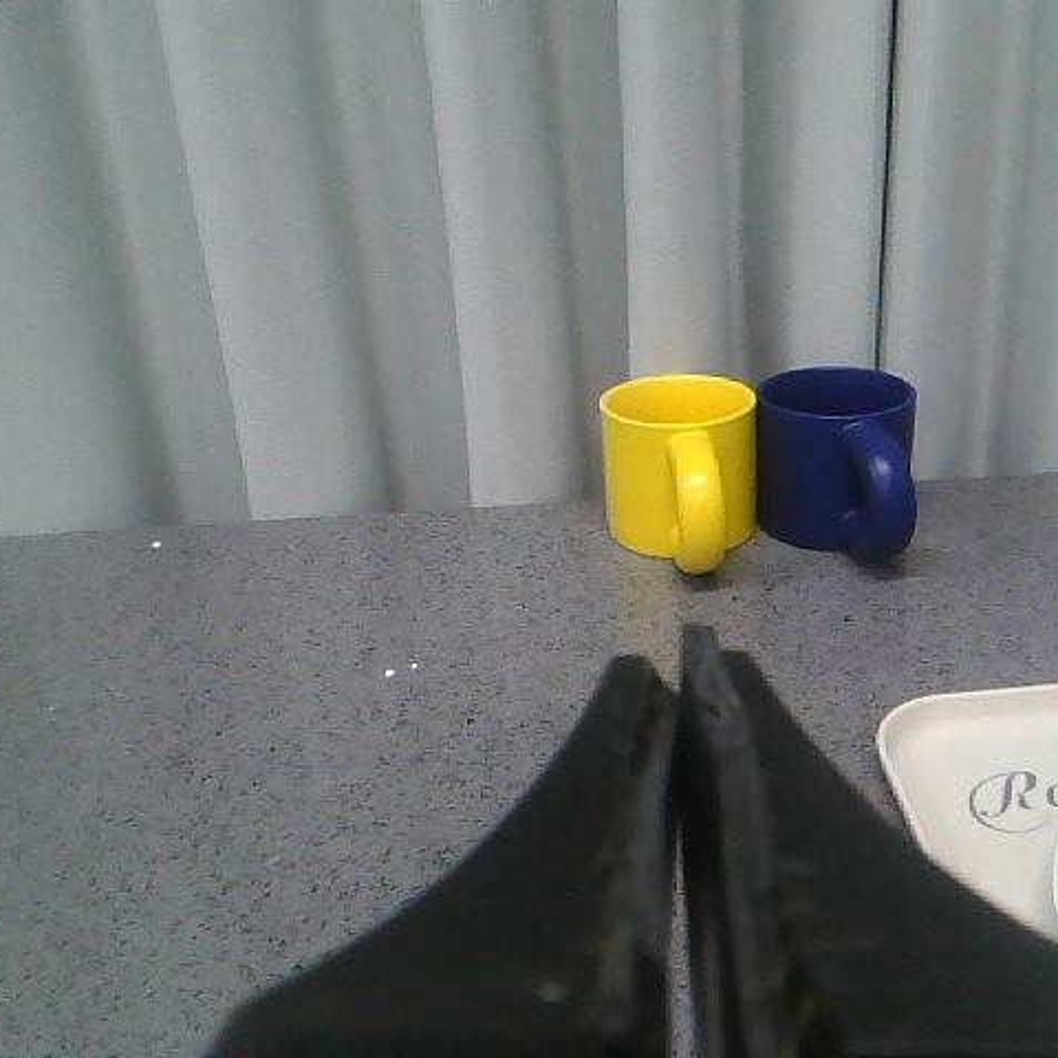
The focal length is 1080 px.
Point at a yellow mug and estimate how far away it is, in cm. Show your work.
Pixel: (679, 430)
Edge pixels: (605, 473), (752, 473)
Apparent span = 752 - 605 = 147 px
Physical span ~ 8.3 cm
Depth = focal length * physical span / apparent span = 1080 * 8.3 / 147 = 61.0 cm
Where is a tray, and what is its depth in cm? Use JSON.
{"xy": [988, 770], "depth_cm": 42.4}
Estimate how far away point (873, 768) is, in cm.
43.1
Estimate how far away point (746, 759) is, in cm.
9.2
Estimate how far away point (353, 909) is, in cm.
37.5
